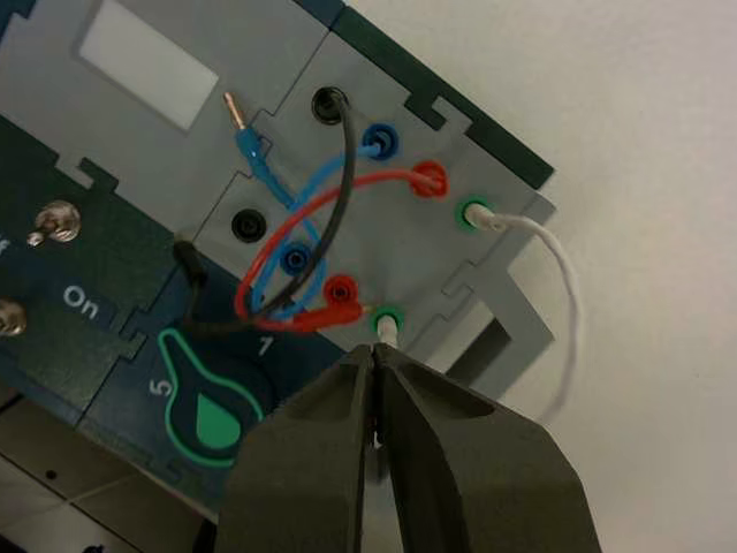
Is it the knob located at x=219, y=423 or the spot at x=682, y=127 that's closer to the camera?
knob located at x=219, y=423

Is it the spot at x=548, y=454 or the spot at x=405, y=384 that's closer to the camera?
spot at x=548, y=454

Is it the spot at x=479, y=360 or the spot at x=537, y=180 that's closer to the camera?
spot at x=537, y=180

